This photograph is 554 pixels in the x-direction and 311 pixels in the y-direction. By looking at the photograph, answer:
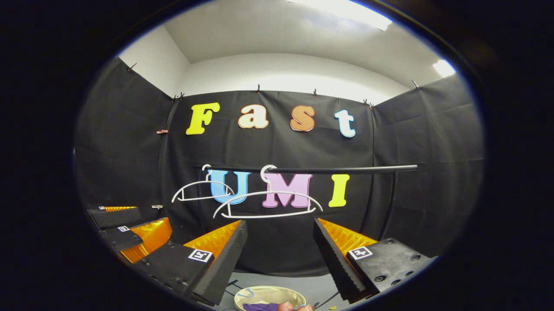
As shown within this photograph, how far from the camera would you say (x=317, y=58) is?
149.8 centimetres

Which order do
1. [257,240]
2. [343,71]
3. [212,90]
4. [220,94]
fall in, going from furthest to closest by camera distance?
1. [343,71]
2. [212,90]
3. [220,94]
4. [257,240]

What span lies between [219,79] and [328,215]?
193.5 centimetres

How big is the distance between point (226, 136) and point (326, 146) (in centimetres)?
75.5

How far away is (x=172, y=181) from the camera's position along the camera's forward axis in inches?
34.19

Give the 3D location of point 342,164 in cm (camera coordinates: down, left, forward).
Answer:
(4.7, -48.9, 97.7)

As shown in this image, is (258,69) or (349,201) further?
(258,69)

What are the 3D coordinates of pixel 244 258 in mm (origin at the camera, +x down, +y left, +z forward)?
(943, 275, 838)

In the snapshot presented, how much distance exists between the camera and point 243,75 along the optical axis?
1333 millimetres

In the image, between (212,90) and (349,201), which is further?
(212,90)

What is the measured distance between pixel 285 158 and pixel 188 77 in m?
1.83

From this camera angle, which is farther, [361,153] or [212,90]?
[212,90]

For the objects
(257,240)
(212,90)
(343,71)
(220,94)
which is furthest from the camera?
(343,71)

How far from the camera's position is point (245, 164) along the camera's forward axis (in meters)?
0.93

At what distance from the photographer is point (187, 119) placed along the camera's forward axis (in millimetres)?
929

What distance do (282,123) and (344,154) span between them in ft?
1.81

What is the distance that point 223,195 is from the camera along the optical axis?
2.894ft

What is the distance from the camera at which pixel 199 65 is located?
132.6cm

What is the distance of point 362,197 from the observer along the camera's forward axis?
93.6 cm

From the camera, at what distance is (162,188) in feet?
2.69

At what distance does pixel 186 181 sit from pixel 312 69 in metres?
2.00

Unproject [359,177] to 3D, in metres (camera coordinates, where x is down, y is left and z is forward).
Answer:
(0.170, -0.645, 0.962)

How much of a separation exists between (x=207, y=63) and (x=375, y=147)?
2424 millimetres
